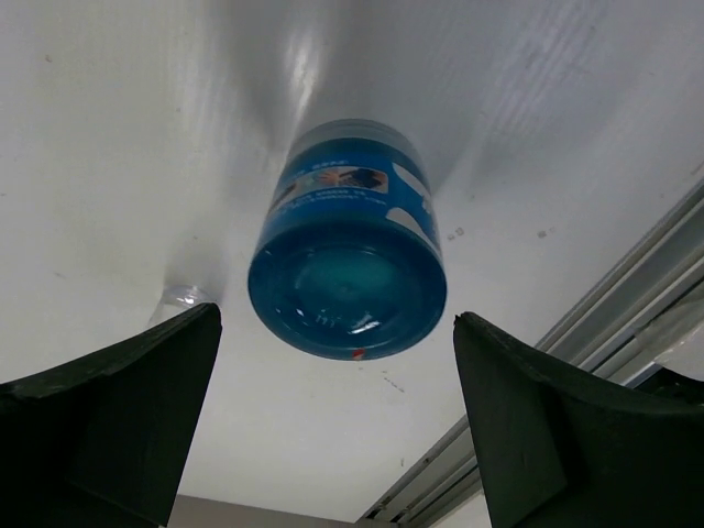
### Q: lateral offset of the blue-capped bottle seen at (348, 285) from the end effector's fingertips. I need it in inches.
right 0.2 inches

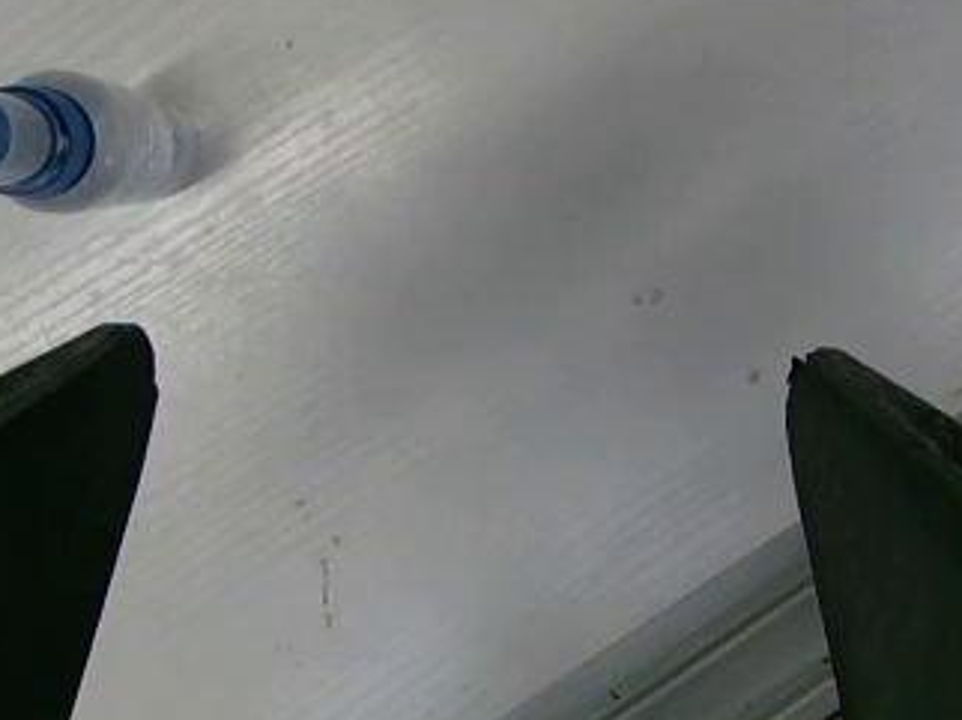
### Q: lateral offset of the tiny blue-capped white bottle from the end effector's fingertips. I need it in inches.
left 3.3 inches

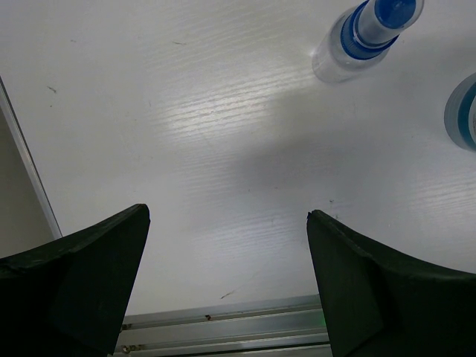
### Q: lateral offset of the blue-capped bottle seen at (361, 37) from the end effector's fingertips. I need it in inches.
right 2.2 inches

